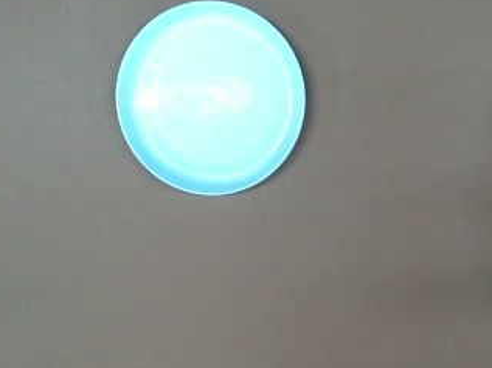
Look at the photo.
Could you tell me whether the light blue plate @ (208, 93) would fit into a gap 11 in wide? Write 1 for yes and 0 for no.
1
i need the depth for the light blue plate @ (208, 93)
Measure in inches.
About 23.4 in
